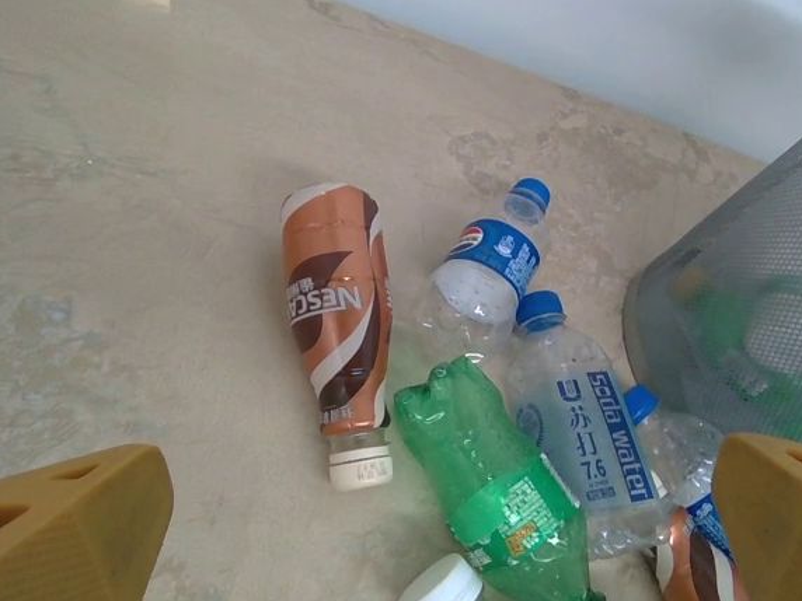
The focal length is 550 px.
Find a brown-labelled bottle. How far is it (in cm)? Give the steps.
Position in the image: (332, 317)
Edge pixels: (326, 183), (358, 488)
Size in pixels = √((358 - 326)² + (488 - 183)²) = 307 px
Actual size ≈ 16.1 cm
Depth = focal length × actual size / size in pixels = 550 × 16.1 / 307 = 28.8 cm
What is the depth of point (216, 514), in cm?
26.1
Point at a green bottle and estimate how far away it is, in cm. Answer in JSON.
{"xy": [494, 478], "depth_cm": 26.7}
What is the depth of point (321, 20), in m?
0.481
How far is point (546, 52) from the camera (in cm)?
58.0
